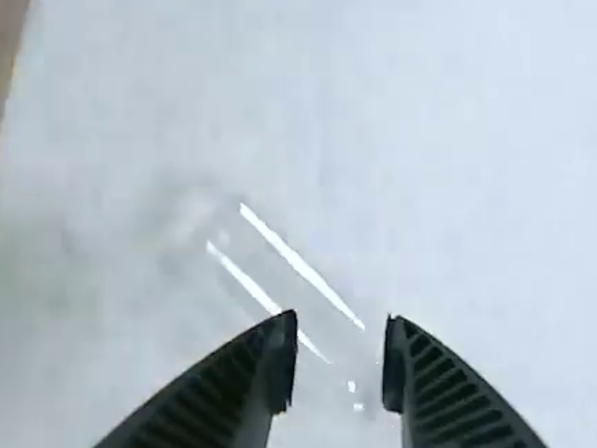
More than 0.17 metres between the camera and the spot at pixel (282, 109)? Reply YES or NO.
YES.
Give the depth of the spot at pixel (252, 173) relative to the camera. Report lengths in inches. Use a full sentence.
In camera coordinates, the spot at pixel (252, 173) has a depth of 10.3 inches.
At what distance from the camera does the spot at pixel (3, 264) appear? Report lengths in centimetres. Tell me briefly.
The depth of the spot at pixel (3, 264) is 22.8 centimetres.
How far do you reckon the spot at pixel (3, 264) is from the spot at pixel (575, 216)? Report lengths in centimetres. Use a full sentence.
The straight-line distance between the spot at pixel (3, 264) and the spot at pixel (575, 216) is 24.7 centimetres.
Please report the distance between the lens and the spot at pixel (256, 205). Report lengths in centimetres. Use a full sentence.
Along the camera's viewing axis, the spot at pixel (256, 205) is 25.7 centimetres out.
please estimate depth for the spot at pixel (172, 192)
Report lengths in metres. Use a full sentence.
The spot at pixel (172, 192) has a depth from the camera of 0.251 metres.
